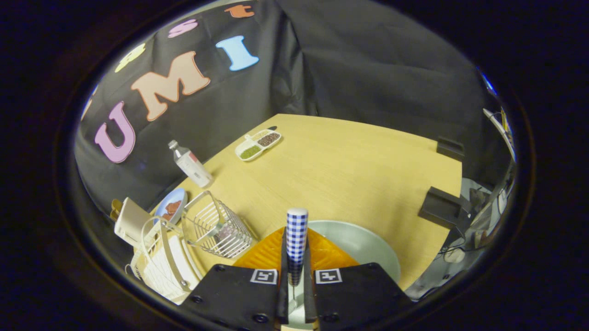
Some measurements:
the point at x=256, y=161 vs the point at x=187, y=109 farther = point at x=187, y=109
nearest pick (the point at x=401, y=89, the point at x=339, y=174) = point at x=339, y=174
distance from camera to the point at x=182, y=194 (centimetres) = 42.3
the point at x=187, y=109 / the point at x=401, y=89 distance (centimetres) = 109.8
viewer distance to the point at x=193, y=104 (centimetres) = 54.1
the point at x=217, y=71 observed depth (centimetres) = 52.5
